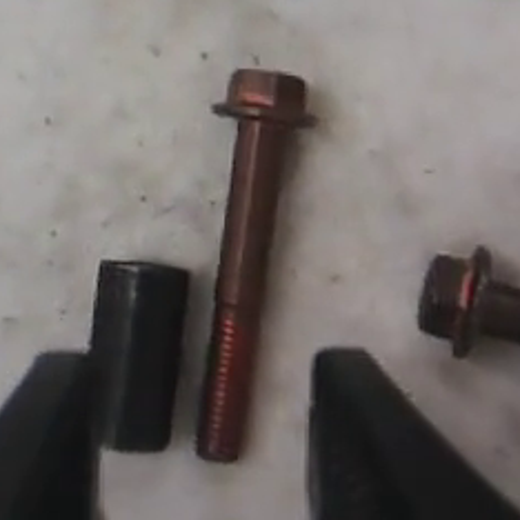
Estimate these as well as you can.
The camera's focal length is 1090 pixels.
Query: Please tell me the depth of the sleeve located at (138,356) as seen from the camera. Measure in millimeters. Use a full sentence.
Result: The distance between the lens and the sleeve located at (138,356) is 203 millimetres.
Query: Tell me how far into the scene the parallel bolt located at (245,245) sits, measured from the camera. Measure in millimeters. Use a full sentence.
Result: Judging by eye, the parallel bolt located at (245,245) is 207 millimetres from the camera.
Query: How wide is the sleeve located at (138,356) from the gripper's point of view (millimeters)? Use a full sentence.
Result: To grasp the sleeve located at (138,356), the gripper must open about 18 millimetres.
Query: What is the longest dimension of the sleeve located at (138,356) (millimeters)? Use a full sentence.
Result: Tip to tip, the sleeve located at (138,356) measures about 35 millimetres.
